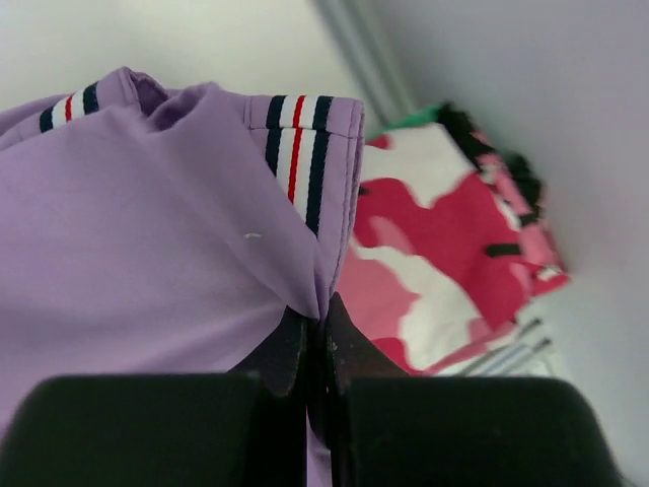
Is pixel (444, 15) more remote from the camera than pixel (244, 334)? Yes
Checking: how far is pixel (516, 56) from my camera right now? I need it in centimetres. Roughly is fine. Reply in plain English. Roughly 31 centimeters.
What's the distance between pixel (138, 290) and pixel (511, 116)? I need it in centimetres. Roughly is fine. Reply in plain English. About 33 centimeters apart.
Next: depth of pixel (138, 290) minus depth of pixel (310, 215). I need it in centimetres. Roughly is fine. Reply in plain English. Roughly 3 centimeters farther from the camera.
Pixel (97, 134) is it farther from camera than pixel (511, 116)? No
How far off is pixel (97, 134) from pixel (244, 334)? I need it in centimetres. Roughly is fine. Reply in plain English. I get 10 centimeters.
Find the real distance, not the image one, between pixel (516, 56) and pixel (444, 15). I need it in centimetres. Roughly is fine. Reply in plain English. They're about 8 centimeters apart.
